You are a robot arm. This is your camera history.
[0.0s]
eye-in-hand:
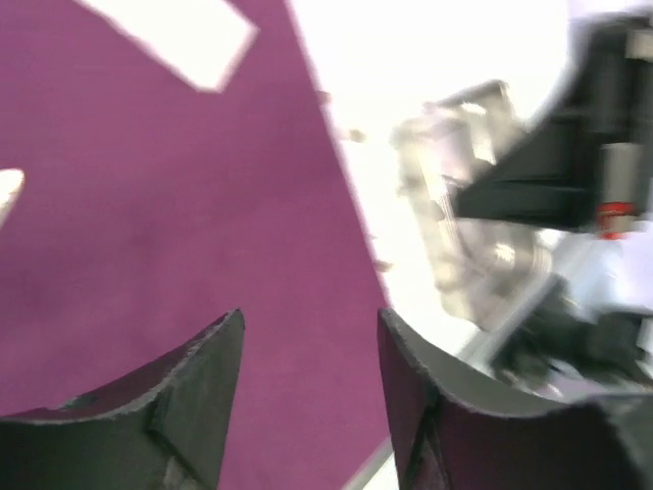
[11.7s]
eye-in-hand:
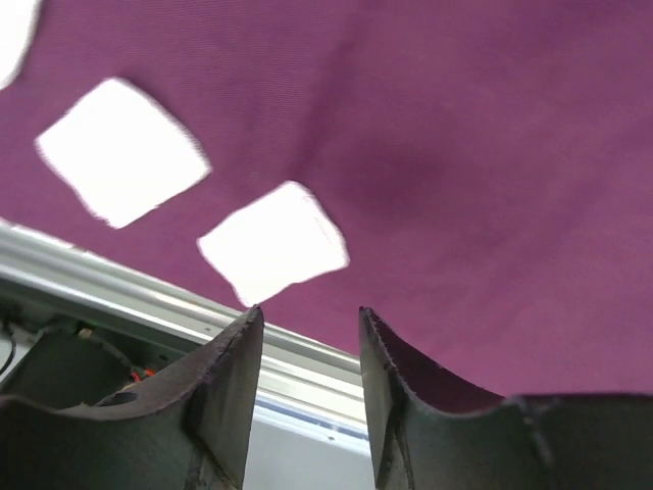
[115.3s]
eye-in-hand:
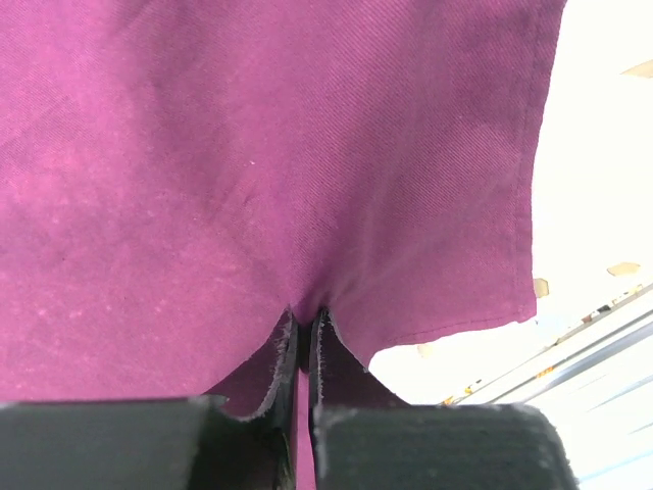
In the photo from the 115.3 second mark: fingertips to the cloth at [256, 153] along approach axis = 0.040 m
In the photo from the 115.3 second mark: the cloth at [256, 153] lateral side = Left
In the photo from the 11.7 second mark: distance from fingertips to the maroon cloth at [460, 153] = 0.081 m
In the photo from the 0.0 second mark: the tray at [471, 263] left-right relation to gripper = Right
